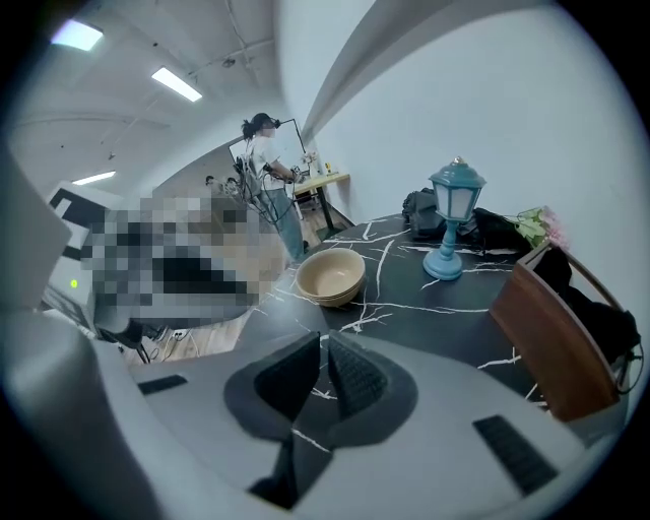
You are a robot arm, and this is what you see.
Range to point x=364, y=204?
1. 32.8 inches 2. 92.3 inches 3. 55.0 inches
3. 55.0 inches
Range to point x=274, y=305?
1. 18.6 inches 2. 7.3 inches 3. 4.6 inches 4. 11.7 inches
4. 11.7 inches
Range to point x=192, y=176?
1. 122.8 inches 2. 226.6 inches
1. 122.8 inches
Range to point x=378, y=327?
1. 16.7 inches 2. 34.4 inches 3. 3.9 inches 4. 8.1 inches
4. 8.1 inches
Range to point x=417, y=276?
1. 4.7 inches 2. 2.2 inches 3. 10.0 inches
3. 10.0 inches
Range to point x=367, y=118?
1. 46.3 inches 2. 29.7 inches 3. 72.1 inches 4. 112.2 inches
2. 29.7 inches
